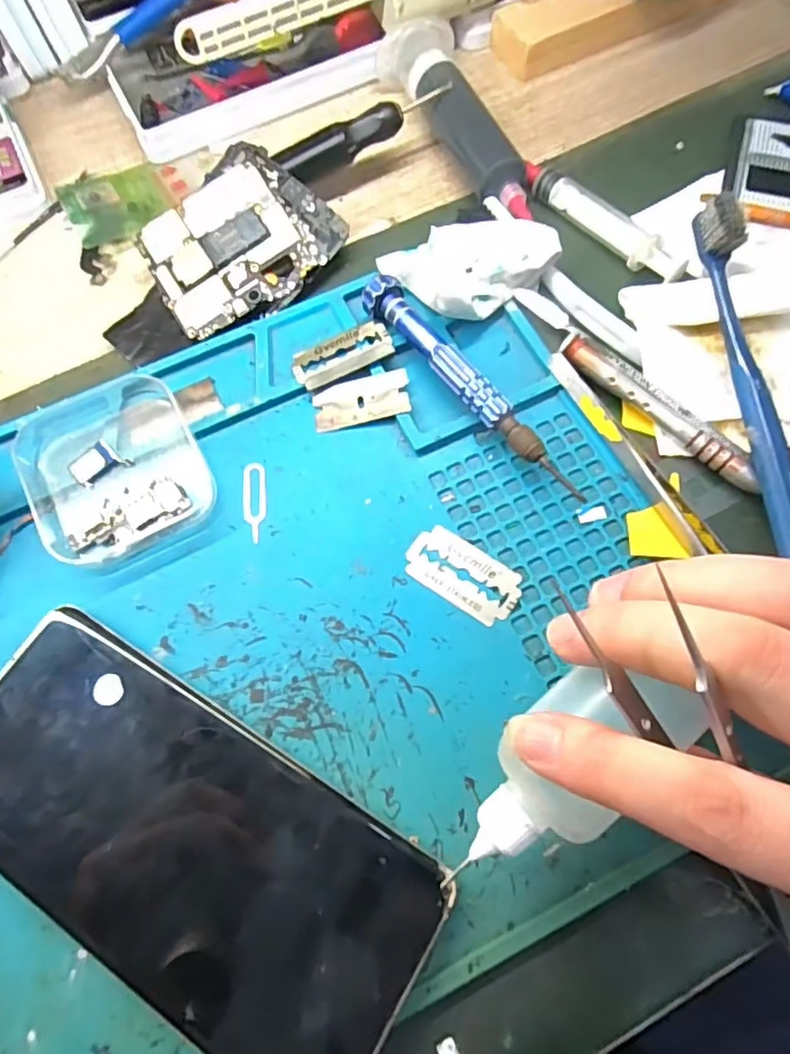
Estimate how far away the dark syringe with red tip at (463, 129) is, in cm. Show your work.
Edge pixels: (414, 19), (526, 218)
Actual size parallel to the image plane ≈ 11.0 cm
Size in the image = √((526 − 414)² + (218 − 19)²) = 228 px
Focal length ≈ 590 px
Distance = focal length × actual size ÷ size in the image = 590 × 11.0 ÷ 228 = 28.5 cm
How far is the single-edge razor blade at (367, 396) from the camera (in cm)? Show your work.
Edge pixels: (314, 412), (406, 389)
Actual size parallel to the image plane ≈ 3.9 cm
Size in the image = √((406 − 314)² + (412 − 389)²) = 95 px
Distance = focal length × actual size ÷ size in the image = 590 × 3.9 ÷ 95 = 24.2 cm
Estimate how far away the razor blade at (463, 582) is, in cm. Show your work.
Edge pixels: (412, 541), (515, 607)
Actual size parallel to the image plane ≈ 4.5 cm
Size in the image = √((515 − 412)² + (607 − 541)²) = 122 px
Distance = focal length × actual size ÷ size in the image = 590 × 4.5 ÷ 122 = 21.8 cm
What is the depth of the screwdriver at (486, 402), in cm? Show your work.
Edge pixels: (373, 276), (581, 501)
Actual size parallel to the image plane ≈ 12.1 cm
Size in the image = √((581 − 373)² + (501 − 276)²) = 306 px
Distance = focal length × actual size ÷ size in the image = 590 × 12.1 ÷ 306 = 23.3 cm
